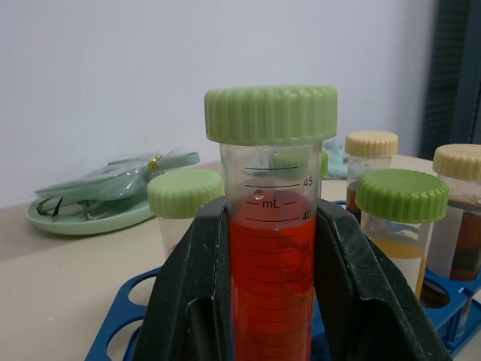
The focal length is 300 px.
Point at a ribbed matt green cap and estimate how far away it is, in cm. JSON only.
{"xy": [288, 114], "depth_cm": 6.5}
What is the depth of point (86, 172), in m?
0.52
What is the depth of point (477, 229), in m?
0.16
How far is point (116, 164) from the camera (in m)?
0.44
